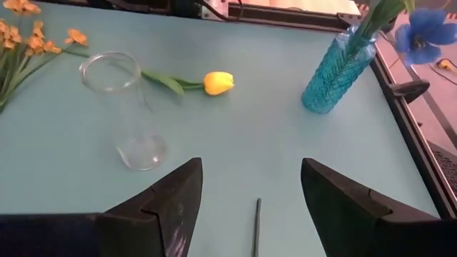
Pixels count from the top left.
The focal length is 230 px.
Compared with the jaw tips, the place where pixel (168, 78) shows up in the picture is higher.
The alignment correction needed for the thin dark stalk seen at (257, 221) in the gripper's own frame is 1.8 centimeters to the right and 14.0 centimeters down.
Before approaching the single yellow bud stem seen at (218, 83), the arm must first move 3.2 centimeters to the left and 0.0 centimeters up.
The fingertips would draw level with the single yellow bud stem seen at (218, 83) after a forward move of 24.6 centimeters.
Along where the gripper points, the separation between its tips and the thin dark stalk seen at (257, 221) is 11.9 centimeters.
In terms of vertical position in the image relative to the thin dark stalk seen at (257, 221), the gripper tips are further up.
